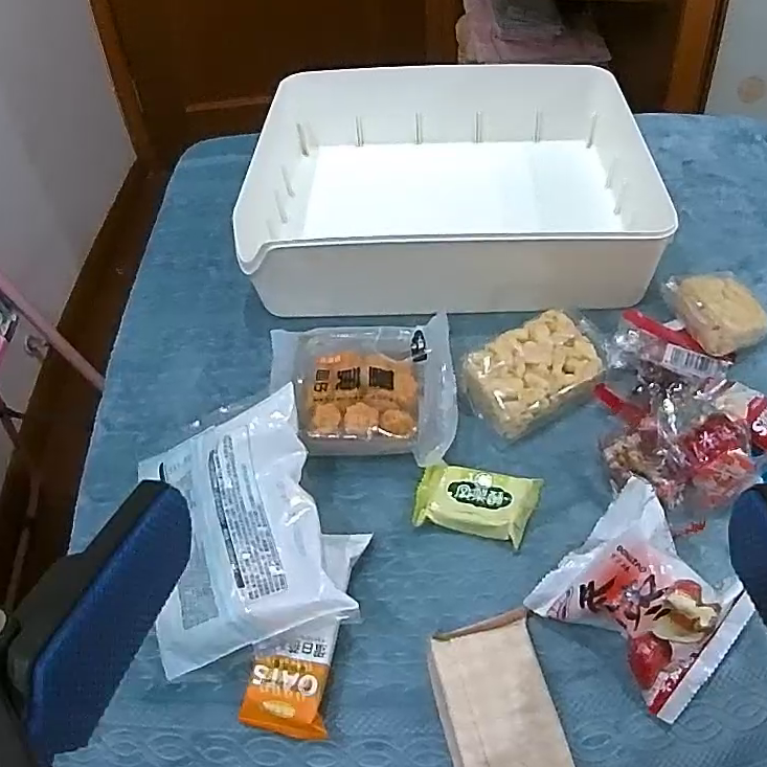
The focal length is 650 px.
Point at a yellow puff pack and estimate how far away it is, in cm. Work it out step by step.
Pixel: (533, 371)
Endpoints: (473, 406), (591, 339)
Size in pixels = √((591 - 473)² + (406 - 339)²) = 136 px
Physical size ≈ 9.5 cm
Depth = focal length × physical size / size in pixels = 650 × 9.5 / 136 = 45.4 cm
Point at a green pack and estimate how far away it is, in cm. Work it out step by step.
Pixel: (478, 494)
Endpoints: (416, 486), (532, 516)
Size in pixels = √((532 - 416)² + (516 - 486)²) = 120 px
Physical size ≈ 7.2 cm
Depth = focal length × physical size / size in pixels = 650 × 7.2 / 120 = 39.0 cm
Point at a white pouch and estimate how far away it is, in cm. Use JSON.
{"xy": [248, 539], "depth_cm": 32.5}
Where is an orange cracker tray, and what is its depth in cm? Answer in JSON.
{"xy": [358, 398], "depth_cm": 40.4}
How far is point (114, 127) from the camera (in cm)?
149.0
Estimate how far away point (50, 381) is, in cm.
116.3
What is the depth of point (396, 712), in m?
0.299
